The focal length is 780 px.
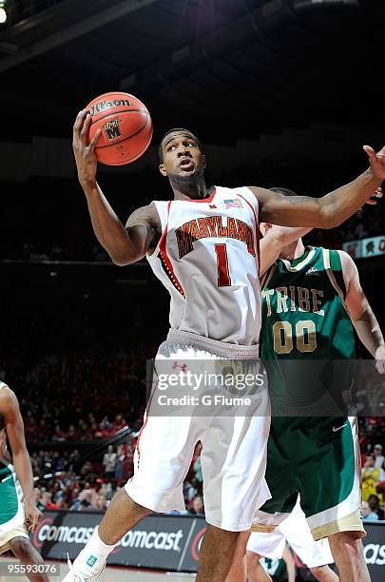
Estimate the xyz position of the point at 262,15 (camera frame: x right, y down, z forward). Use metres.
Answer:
(1.43, -5.59, 15.82)

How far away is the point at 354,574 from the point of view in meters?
3.67

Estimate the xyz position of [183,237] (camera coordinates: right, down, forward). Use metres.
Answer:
(-0.04, -0.24, 3.54)

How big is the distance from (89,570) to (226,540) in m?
0.61

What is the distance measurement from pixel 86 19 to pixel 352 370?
569 inches

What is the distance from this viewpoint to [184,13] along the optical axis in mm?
16938

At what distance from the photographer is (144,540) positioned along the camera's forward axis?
877 cm

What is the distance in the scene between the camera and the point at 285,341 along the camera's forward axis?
4234 mm

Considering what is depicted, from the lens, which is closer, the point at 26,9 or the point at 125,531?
the point at 125,531

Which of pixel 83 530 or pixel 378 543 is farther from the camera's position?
pixel 83 530

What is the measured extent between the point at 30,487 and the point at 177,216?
216 centimetres

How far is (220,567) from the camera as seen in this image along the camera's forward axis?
10.7ft

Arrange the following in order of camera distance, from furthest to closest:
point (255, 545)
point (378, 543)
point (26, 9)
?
point (26, 9) → point (378, 543) → point (255, 545)

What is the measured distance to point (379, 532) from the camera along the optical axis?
22.0 ft

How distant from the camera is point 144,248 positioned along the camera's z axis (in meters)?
3.44

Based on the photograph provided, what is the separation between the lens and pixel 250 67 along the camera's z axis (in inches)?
732

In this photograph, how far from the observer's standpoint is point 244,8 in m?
16.4

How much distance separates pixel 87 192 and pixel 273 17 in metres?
13.5

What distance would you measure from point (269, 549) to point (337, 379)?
177 cm

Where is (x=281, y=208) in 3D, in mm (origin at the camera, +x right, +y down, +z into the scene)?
(424, -390, 3697)

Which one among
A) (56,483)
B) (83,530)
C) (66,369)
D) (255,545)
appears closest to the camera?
(255,545)

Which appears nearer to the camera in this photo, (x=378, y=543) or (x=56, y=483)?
(x=378, y=543)

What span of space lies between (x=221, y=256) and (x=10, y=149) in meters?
21.3
